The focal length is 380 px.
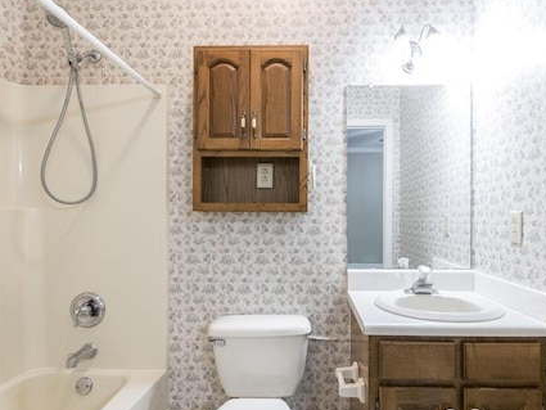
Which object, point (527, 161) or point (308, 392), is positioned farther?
point (308, 392)

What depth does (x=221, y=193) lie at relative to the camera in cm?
203

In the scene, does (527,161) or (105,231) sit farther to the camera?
(105,231)

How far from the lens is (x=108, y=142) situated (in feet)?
6.79

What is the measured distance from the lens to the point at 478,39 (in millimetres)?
1848

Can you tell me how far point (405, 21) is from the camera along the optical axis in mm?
1938

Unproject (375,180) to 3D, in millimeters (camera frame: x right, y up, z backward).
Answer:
(535, 123, -1919)

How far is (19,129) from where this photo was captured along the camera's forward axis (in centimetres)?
211

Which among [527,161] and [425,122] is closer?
[527,161]

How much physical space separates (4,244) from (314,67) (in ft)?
5.75

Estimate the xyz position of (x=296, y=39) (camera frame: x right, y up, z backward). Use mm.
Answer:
(128, 853, -1992)

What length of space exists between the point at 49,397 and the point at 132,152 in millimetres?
1302

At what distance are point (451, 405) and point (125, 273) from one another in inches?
64.2

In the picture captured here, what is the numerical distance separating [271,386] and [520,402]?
105cm

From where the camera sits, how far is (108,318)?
204 centimetres

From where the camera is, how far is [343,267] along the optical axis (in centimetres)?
194

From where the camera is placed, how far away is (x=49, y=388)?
78.0 inches

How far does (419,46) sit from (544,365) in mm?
1516

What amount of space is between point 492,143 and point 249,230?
4.08ft

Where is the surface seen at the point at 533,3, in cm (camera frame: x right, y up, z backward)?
(96, 74, -135)

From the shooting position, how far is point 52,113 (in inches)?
83.0
